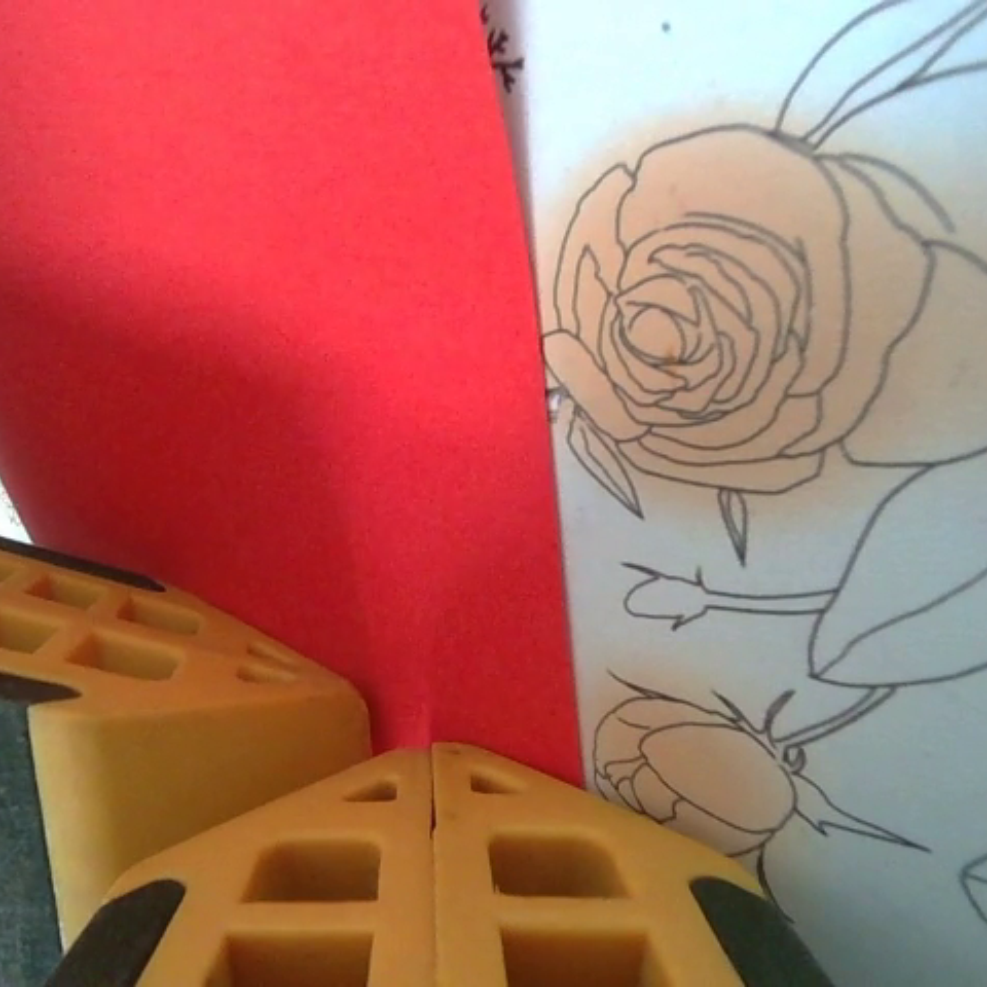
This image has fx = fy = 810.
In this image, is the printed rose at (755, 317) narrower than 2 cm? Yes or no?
no
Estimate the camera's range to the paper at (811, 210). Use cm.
5.3 cm
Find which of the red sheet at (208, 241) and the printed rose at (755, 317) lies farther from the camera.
the red sheet
